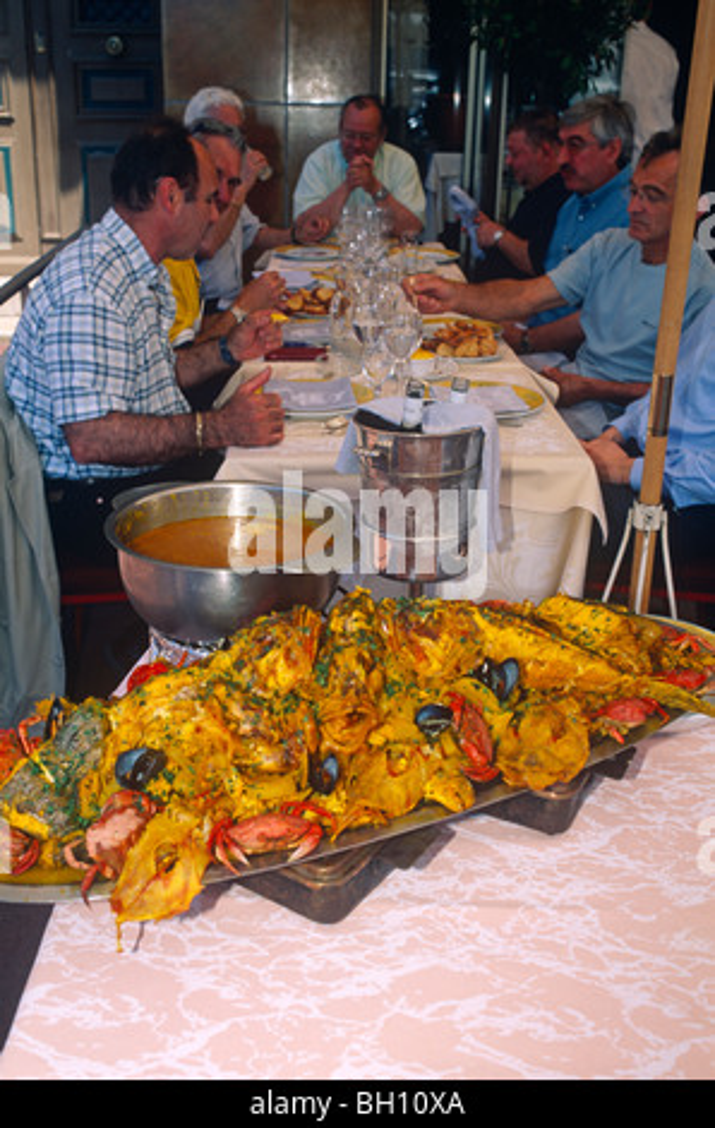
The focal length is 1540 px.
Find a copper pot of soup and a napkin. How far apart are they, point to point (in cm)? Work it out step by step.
Copper pot of soup: at (229, 555), depth ≈ 232.5 cm
Napkin: at (445, 426), depth ≈ 241.9 cm
Gap across the image ≈ 38.9 cm
Depth gap = 241.9 - 232.5 = 9.4 cm
Total distance = √(gap across the image² + depth gap²) = √(38.9² + 9.4²) = 40.0 cm
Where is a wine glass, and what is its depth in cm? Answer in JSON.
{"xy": [401, 339], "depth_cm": 320.5}
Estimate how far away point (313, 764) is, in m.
1.931
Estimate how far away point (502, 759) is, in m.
1.965
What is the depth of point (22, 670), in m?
3.156
